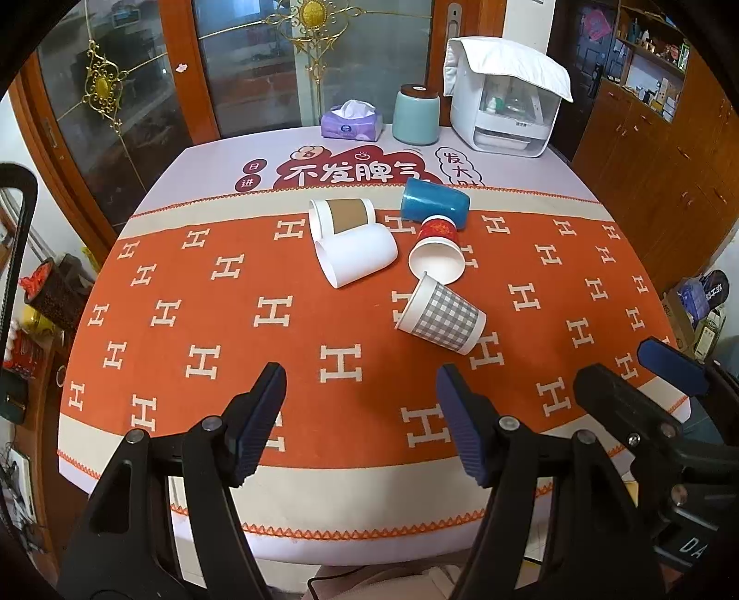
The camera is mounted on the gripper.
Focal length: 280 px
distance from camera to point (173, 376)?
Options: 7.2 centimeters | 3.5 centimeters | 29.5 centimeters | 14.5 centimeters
29.5 centimeters
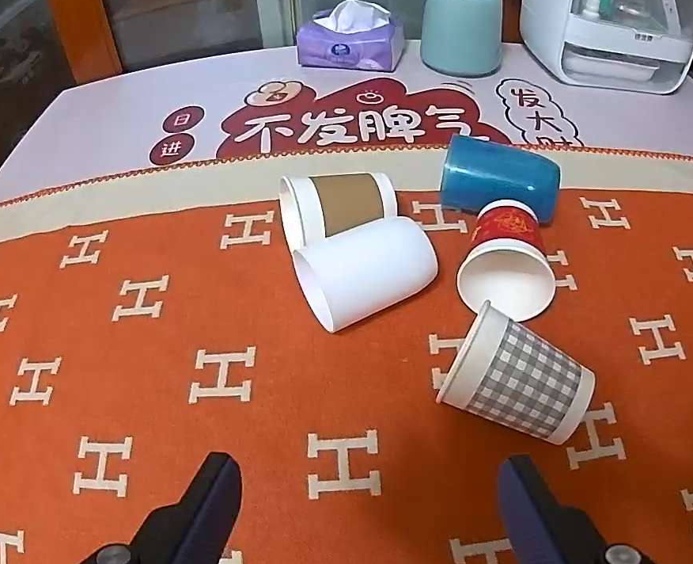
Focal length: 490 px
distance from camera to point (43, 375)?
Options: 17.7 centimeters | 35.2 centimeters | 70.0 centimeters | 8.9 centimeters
35.2 centimeters
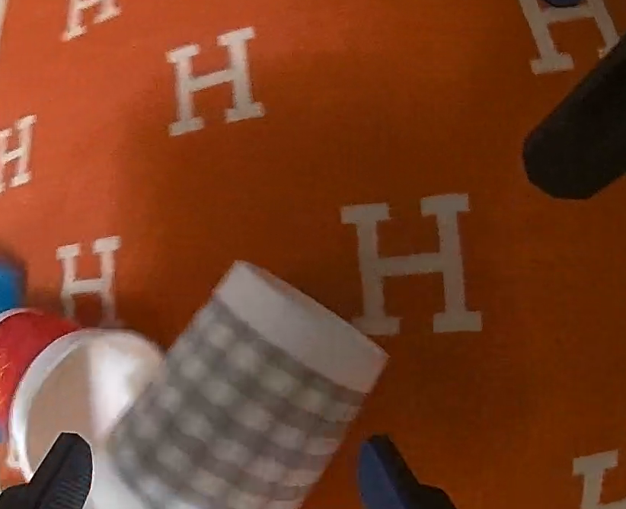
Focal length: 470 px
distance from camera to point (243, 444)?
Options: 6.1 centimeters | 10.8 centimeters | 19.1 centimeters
10.8 centimeters
